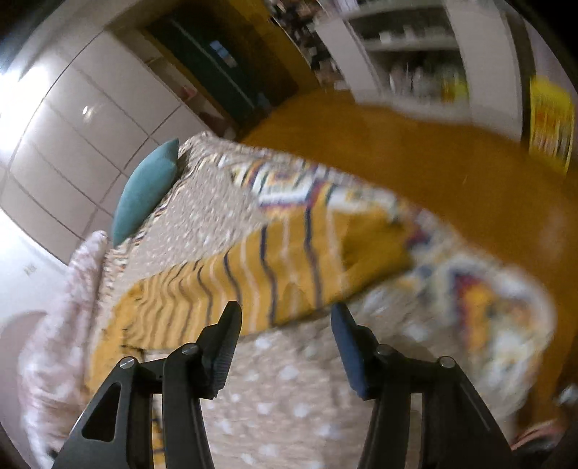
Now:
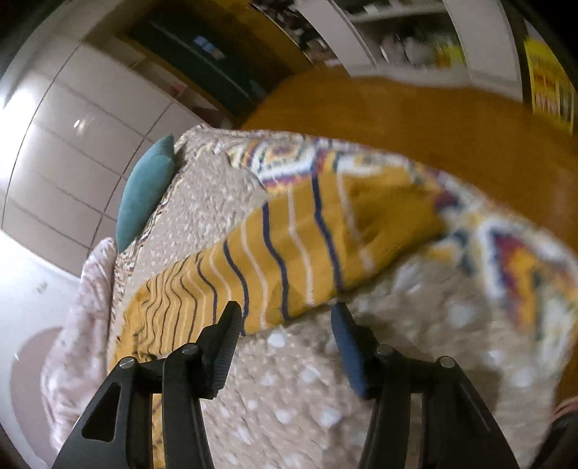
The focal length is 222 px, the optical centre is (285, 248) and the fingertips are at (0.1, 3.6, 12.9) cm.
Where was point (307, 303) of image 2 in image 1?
[291, 314]
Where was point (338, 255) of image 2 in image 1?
[320, 277]
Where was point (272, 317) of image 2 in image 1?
[261, 323]
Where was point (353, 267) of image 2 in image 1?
[332, 288]
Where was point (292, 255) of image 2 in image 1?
[283, 273]
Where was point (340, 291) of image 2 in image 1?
[319, 307]
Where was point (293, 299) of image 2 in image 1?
[280, 309]
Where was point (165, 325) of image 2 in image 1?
[158, 323]
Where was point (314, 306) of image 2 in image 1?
[297, 317]
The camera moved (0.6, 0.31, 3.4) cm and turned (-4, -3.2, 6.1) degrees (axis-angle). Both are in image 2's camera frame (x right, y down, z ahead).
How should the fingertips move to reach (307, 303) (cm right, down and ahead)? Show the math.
Match in image 1: (291, 314)
Lens distortion: small
Without the rotation = (291, 314) rotated by (4, 3.2, -6.1) degrees = (309, 296)
Parallax in y = 296 - 303 = -7 px, too small to triangulate
Depth by eye ≈ 15.0 cm
Right of the camera = (x - centre x) * depth / focal length = (307 - 285) * 15.0 / 222 = 1.5 cm
Down from the camera = (y - centre y) * depth / focal length = (303 - 248) * 15.0 / 222 = 3.7 cm
From the fingertips = (right, down, depth) - fingertips = (1.5, 3.7, 15.0) - (0.1, 3.6, 12.9) = (1.4, 0.1, 2.1) cm
Between the fingers? no
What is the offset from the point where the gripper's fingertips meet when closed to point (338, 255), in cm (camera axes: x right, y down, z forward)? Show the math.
Match in image 1: (320, 277)
Lens distortion: small
Without the rotation = (320, 277) rotated by (4, 3.2, -6.1) degrees = (335, 257)
Parallax in x = 335 - 338 = -3 px, too small to triangulate
Depth by eye ≈ 14.0 cm
Right of the camera = (x - centre x) * depth / focal length = (338 - 285) * 14.0 / 222 = 3.3 cm
Down from the camera = (y - centre y) * depth / focal length = (255 - 248) * 14.0 / 222 = 0.4 cm
From the fingertips = (right, down, depth) - fingertips = (3.3, 0.4, 14.0) - (0.1, 3.6, 12.9) = (3.2, -3.2, 1.1) cm
Between the fingers? no
